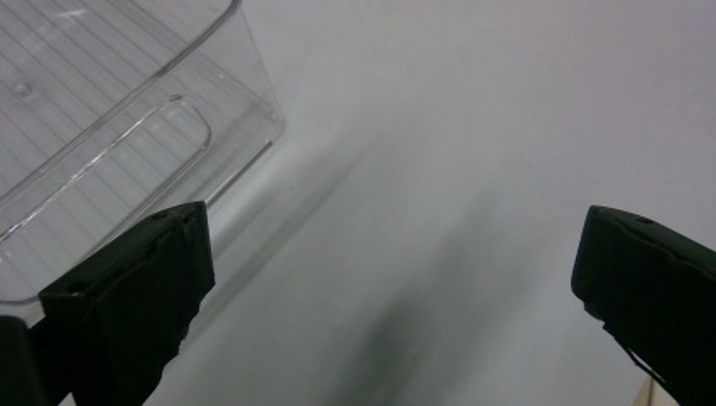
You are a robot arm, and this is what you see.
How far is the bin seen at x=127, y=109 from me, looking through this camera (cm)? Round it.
About 10cm from the camera.
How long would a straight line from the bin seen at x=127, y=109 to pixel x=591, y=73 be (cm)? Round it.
They're about 21cm apart.
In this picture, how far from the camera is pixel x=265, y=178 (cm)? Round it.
Roughly 18cm from the viewpoint.
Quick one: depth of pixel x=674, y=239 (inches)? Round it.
Around 3in.
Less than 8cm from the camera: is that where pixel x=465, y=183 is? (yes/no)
no
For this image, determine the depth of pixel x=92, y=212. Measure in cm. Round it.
Roughly 17cm.
